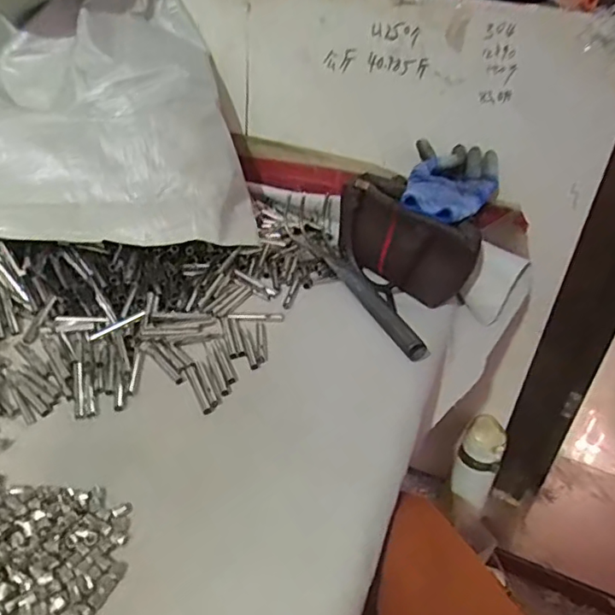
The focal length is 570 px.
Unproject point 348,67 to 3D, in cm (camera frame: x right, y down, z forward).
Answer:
(5.5, -31.7, 75.7)

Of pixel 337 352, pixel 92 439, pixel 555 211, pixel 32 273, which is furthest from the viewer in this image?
pixel 555 211

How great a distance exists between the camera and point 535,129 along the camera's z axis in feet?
2.423

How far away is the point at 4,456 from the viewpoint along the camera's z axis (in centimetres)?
51.6

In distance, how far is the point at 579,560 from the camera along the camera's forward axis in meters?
0.954

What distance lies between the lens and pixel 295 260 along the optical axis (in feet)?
2.558

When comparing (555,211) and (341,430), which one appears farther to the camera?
(555,211)

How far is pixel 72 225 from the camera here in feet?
2.307

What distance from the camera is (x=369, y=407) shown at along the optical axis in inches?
22.07

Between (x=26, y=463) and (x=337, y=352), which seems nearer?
(x=26, y=463)

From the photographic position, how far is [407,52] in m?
0.719

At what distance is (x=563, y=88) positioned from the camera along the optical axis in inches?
26.77

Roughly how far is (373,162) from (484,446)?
0.453m

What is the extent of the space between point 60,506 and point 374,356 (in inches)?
12.85

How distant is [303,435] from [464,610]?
0.195 m

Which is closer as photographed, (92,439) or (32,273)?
(92,439)

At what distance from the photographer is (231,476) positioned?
0.500 meters

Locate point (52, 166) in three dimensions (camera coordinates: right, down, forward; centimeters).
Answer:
(-32.0, -17.6, 72.0)

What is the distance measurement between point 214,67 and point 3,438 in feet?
1.910

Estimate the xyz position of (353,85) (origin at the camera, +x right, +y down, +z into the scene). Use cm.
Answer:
(6.1, -29.6, 76.7)

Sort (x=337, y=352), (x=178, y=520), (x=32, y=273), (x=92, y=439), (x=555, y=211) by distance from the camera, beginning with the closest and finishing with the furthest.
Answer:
(x=178, y=520), (x=92, y=439), (x=337, y=352), (x=32, y=273), (x=555, y=211)

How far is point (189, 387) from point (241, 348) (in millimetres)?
81

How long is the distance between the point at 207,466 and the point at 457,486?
0.549 meters
